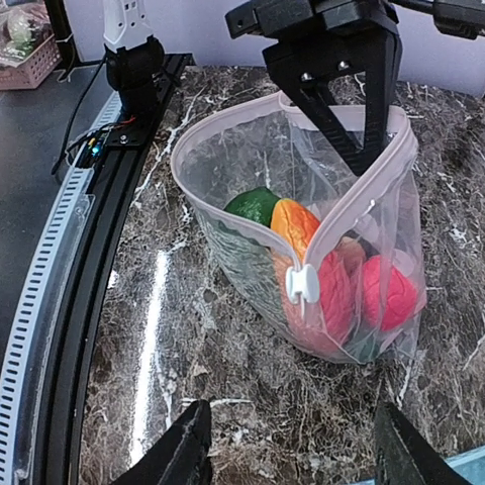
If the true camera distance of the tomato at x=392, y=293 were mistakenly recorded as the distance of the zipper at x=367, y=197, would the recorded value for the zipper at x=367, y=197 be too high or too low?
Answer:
too high
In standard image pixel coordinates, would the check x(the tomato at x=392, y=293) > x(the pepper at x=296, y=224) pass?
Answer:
yes
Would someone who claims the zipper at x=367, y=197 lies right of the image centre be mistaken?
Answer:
no
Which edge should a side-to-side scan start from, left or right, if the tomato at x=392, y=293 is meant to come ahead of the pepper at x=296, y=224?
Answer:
right
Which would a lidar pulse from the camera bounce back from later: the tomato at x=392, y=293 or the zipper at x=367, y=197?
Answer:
the tomato
